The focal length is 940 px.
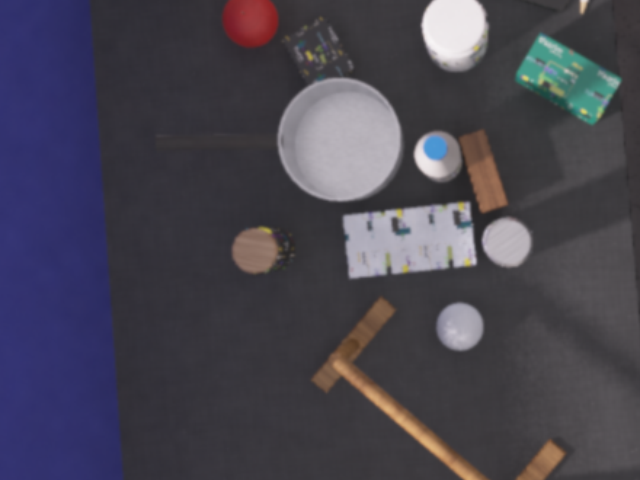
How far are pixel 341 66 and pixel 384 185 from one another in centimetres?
18.6

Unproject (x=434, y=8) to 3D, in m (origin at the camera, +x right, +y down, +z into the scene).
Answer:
(0.152, -0.310, 1.241)

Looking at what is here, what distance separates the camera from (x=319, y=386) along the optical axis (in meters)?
1.399

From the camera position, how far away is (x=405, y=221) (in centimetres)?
135.3

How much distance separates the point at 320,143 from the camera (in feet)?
4.601

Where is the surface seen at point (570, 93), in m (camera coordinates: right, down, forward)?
(0.347, -0.203, 1.271)

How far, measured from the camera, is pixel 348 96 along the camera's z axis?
139.5cm

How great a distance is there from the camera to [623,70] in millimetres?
1984

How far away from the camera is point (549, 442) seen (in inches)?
52.96

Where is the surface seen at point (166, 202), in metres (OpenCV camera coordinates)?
(-0.228, -0.056, 1.445)

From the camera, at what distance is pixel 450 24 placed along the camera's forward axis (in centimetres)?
123.7

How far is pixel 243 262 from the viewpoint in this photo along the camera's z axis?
4.235 ft

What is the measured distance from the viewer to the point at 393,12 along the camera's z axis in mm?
1387
